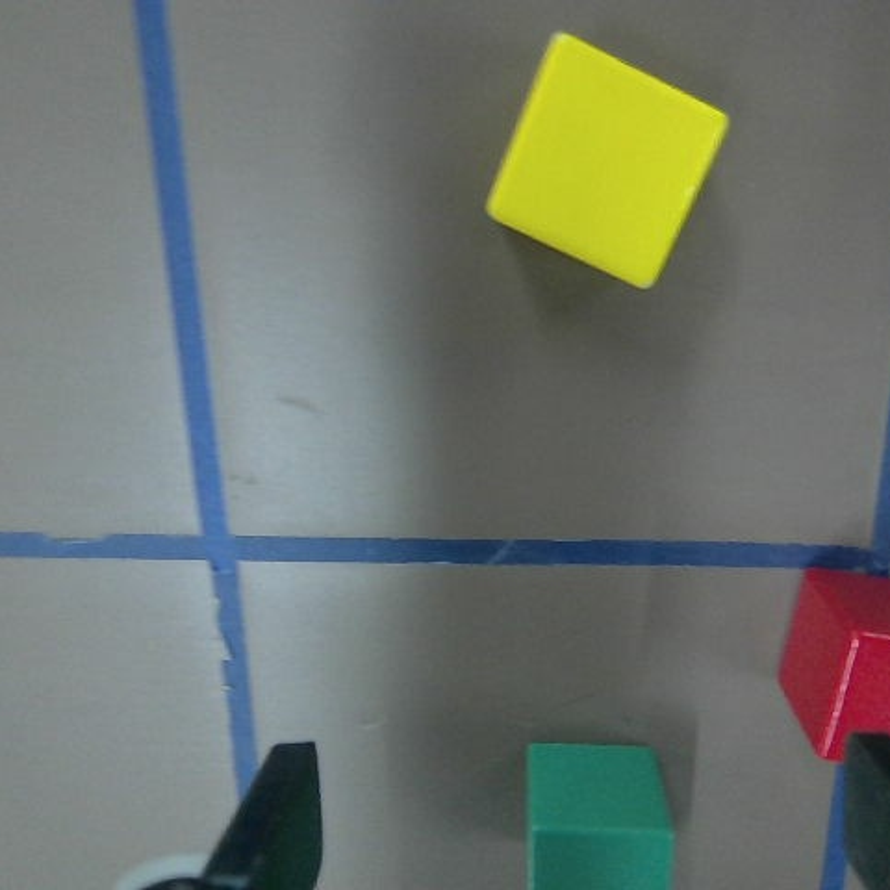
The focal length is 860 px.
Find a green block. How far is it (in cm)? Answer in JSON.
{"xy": [599, 824], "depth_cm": 29.5}
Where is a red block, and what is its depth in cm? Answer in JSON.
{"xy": [883, 657], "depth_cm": 27.2}
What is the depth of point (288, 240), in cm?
28.3
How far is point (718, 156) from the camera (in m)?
0.274
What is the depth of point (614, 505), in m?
0.310
